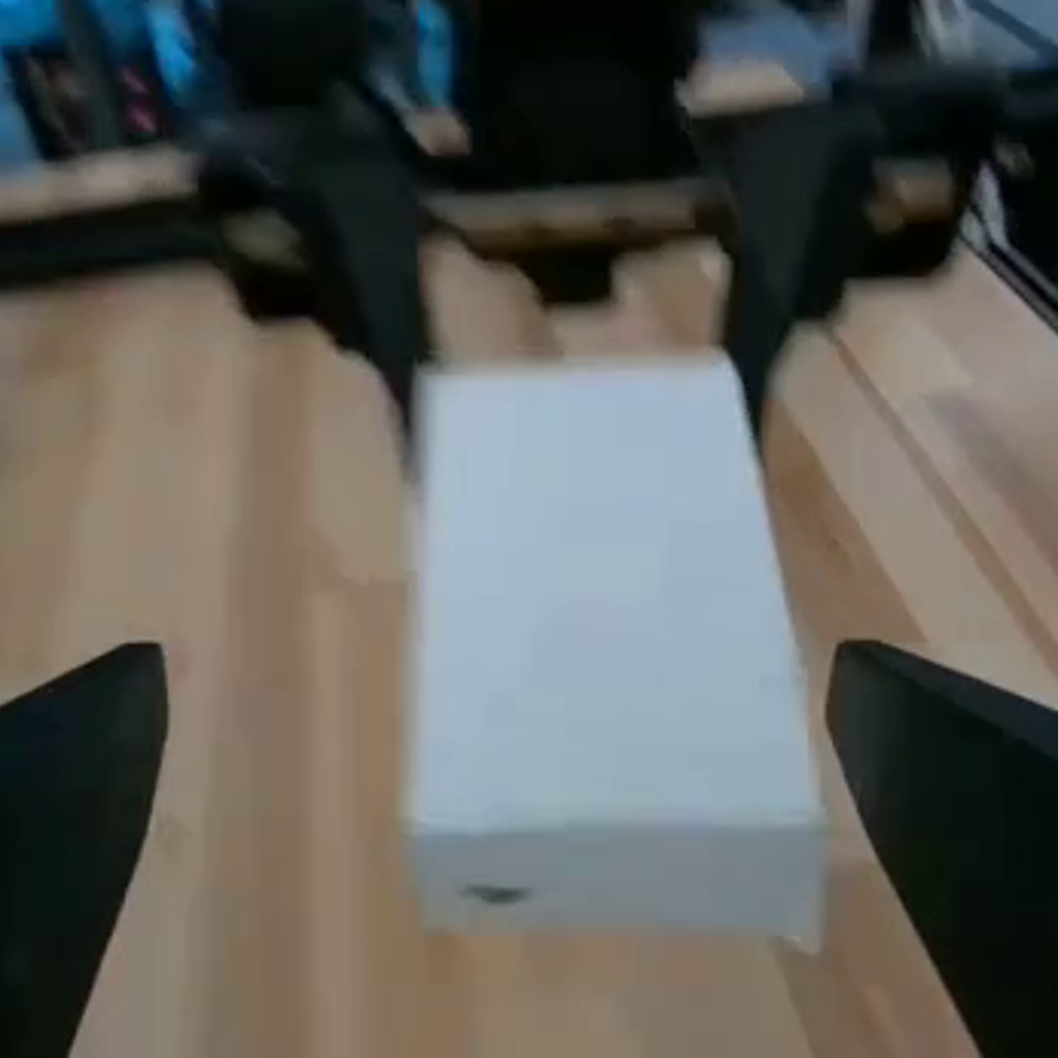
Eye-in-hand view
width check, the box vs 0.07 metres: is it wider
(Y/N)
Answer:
N
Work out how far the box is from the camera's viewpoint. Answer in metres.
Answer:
0.154 metres, roughly.
